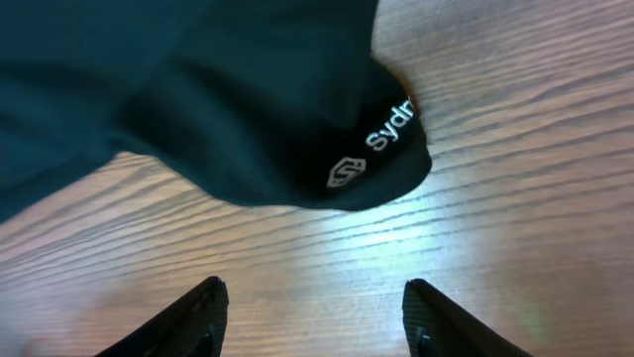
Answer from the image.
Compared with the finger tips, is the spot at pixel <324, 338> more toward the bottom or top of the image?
bottom
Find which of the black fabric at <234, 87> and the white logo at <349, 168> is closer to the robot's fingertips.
white logo
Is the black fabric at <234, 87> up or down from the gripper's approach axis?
up
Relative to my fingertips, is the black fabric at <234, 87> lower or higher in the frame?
higher
